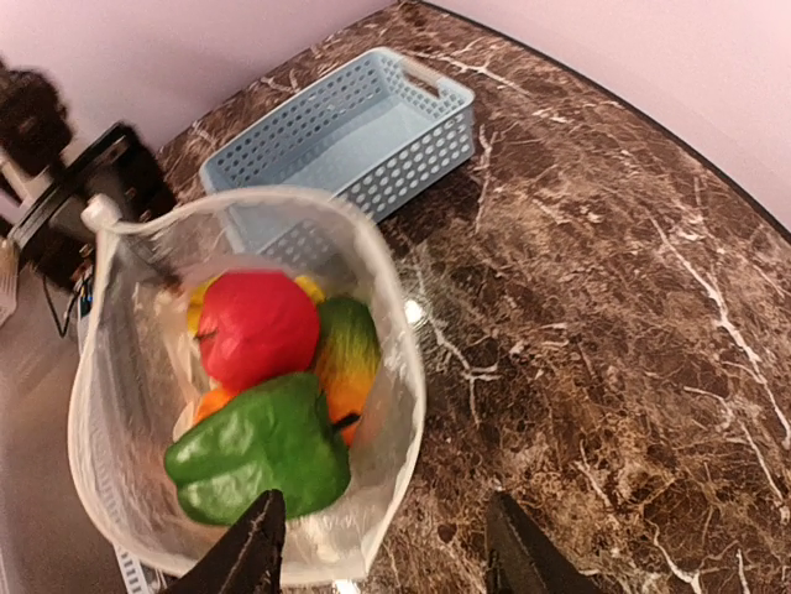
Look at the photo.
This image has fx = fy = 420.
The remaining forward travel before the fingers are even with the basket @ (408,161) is thirty-seven centimetres.
